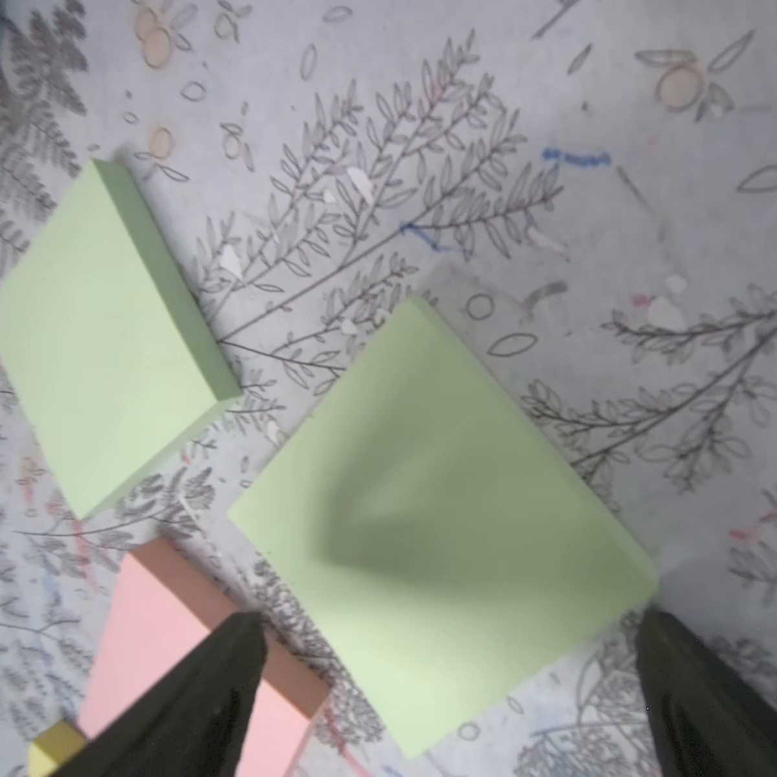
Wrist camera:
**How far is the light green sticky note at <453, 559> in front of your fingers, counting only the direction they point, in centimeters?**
1.4 cm

